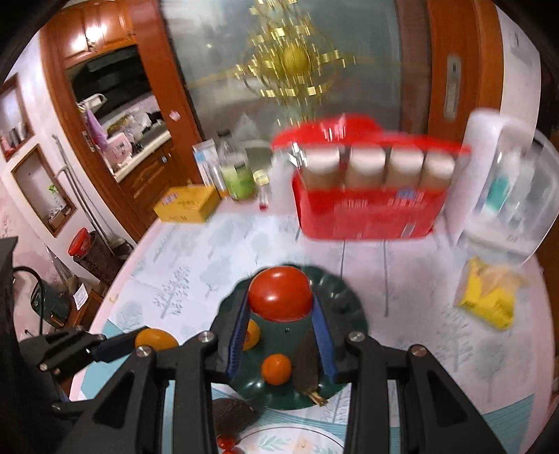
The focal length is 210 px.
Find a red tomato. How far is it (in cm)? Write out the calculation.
Location: (280, 295)
Edge pixels: (248, 298), (311, 290)
Apparent size = sqrt((311 - 248)^2 + (298 - 290)^2) = 64 px
Real size ≈ 3.5 cm
Distance = focal length * real size / apparent size = 210 * 3.5 / 64 = 11.5 cm
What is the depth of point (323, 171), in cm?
28.7
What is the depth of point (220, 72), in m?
0.389
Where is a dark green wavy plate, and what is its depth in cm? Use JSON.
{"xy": [280, 338], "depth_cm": 30.7}
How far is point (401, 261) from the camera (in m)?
0.361
